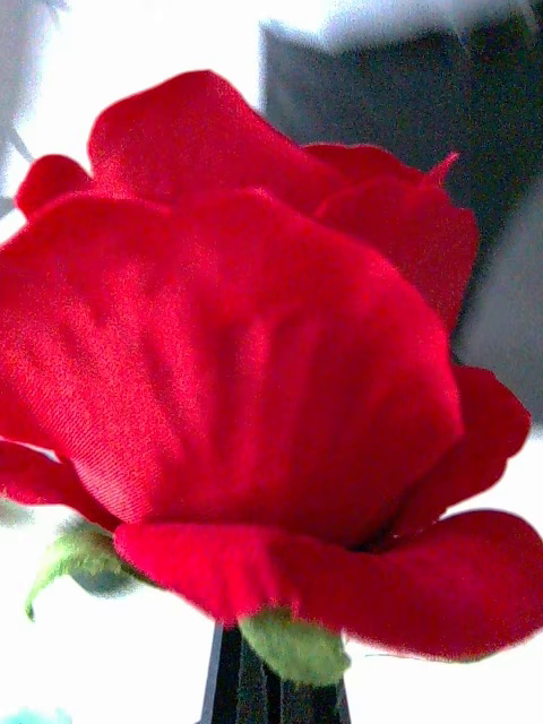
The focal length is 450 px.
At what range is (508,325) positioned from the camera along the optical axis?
0.50 metres

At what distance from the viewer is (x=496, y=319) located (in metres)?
0.51

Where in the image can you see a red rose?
[259,373]

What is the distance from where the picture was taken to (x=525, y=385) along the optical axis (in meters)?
0.45

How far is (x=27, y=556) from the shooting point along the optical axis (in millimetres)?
446
